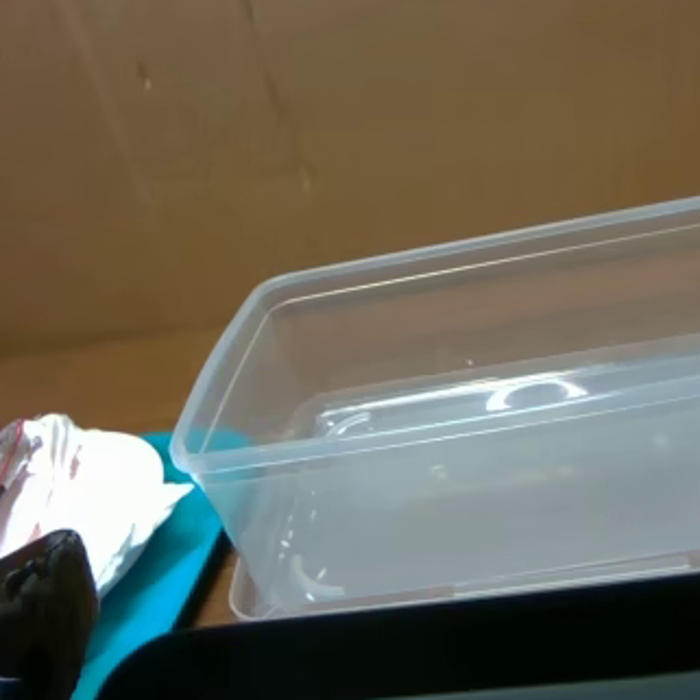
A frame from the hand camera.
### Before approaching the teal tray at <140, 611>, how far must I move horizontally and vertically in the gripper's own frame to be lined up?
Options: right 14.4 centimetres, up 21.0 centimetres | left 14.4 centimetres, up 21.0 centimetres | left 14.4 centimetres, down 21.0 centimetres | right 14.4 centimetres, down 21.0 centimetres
left 14.4 centimetres, down 21.0 centimetres

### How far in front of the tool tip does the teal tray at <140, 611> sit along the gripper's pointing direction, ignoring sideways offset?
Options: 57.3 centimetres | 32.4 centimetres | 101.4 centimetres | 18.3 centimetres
18.3 centimetres

